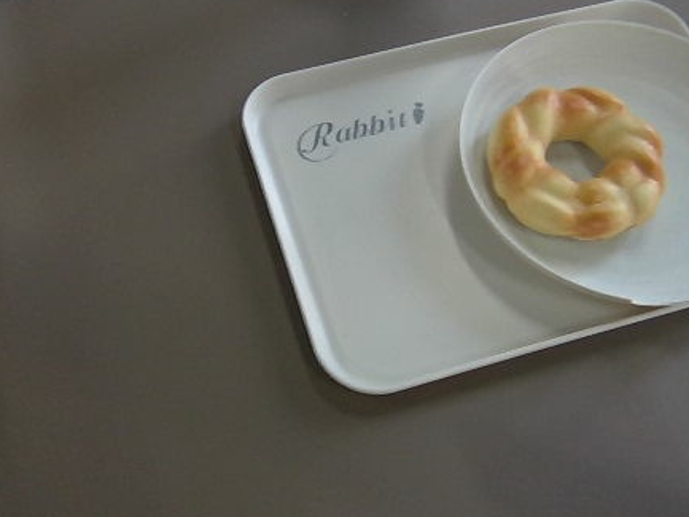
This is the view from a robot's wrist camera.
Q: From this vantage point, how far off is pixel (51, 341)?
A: Roughly 0.411 metres
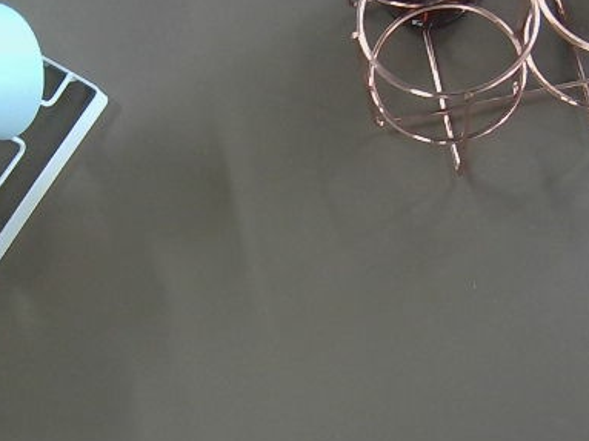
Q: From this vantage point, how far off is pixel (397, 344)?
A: Roughly 0.418 metres
